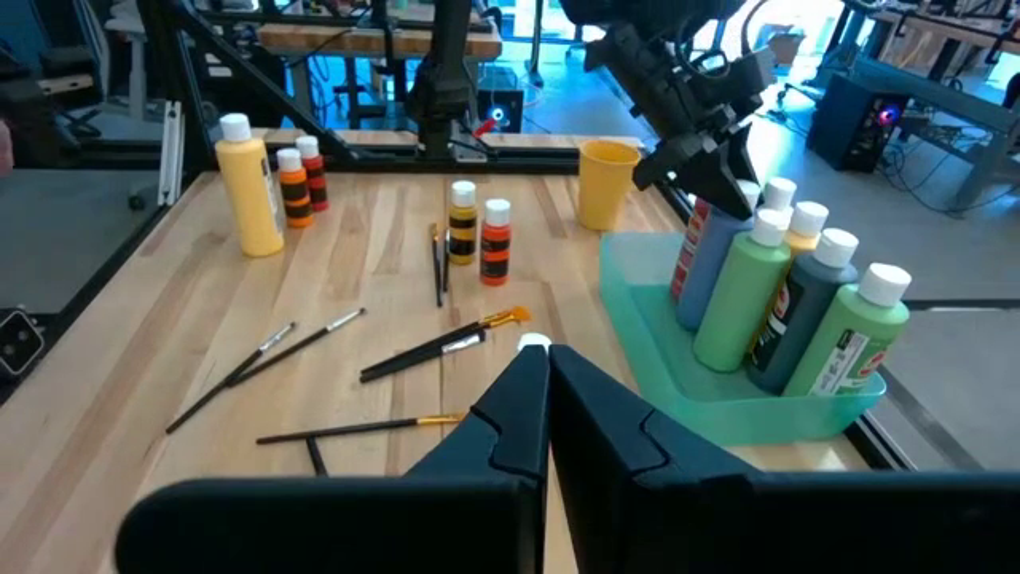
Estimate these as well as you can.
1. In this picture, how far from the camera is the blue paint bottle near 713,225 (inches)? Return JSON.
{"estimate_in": 19.1}
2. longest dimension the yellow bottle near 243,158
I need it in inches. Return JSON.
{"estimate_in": 6.3}
